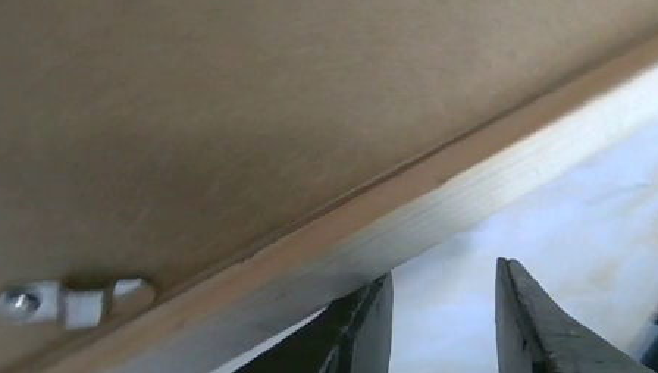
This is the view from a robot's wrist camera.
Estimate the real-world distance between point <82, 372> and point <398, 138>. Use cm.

7.6cm

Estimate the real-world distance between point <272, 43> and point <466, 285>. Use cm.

9.4cm

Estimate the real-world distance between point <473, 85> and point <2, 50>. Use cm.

7.7cm

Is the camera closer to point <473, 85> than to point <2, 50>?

no

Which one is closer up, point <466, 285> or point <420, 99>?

point <420, 99>

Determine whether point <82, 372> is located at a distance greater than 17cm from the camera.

no

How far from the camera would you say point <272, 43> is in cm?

10.5cm

